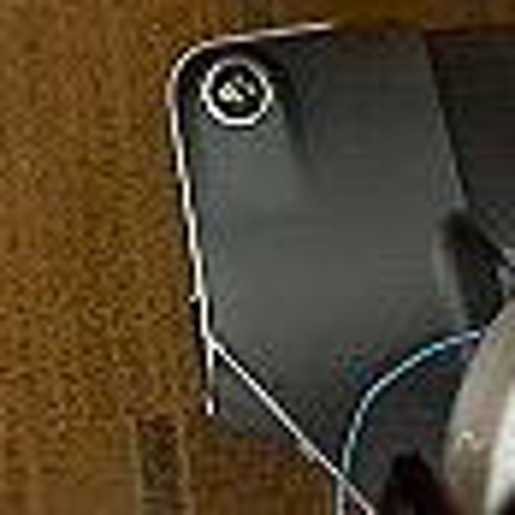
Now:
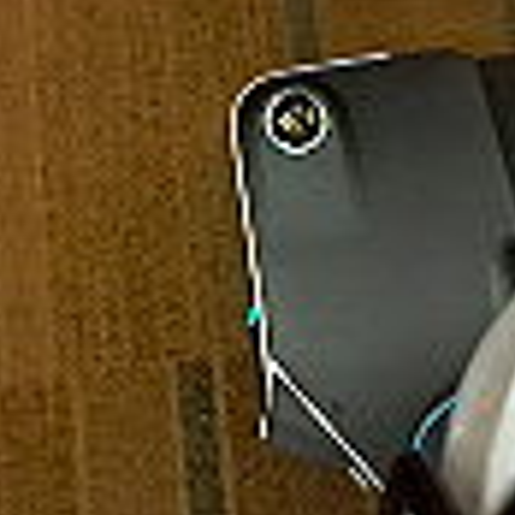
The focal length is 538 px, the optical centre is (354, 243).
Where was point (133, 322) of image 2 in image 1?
[88, 381]
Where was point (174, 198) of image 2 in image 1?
[129, 249]
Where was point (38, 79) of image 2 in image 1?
out of view
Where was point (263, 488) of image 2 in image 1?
out of view
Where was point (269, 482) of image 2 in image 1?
out of view
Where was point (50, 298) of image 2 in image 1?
out of view
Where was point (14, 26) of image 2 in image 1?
out of view
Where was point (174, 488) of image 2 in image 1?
out of view
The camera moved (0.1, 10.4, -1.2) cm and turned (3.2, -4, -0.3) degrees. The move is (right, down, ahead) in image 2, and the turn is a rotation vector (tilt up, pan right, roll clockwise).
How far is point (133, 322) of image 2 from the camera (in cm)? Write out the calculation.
Same point in image 1: (88, 381)
Lens distortion: small
Without the rotation = (88, 381) rotated by (-3.2, 4, 0.3) degrees = (129, 407)
Disparity in y = 407 - 322 = 85 px
Pixels from centre = 407 - 243 = 164 px
Depth = (focal length * move down - pixels from centre * move ahead) / disparity = (538 * 10.4 - 164 * (-1.2)) / 85 = (5595.2 - (-196.8)) / 85 = 5792 / 85 = 68.1 cm
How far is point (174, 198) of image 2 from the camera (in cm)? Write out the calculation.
Same point in image 1: (129, 249)
Lens distortion: small
Without the rotation = (129, 249) rotated by (-3.2, 4, 0.3) degrees = (171, 278)
Disparity in y = 278 - 198 = 80 px
Pixels from centre = 278 - 243 = 35 px
Depth = (focal length * move down - pixels from centre * move ahead) / disparity = (538 * 10.4 - 35 * (-1.2)) / 80 = (5595.2 - (-42)) / 80 = 5637.2 / 80 = 70.5 cm
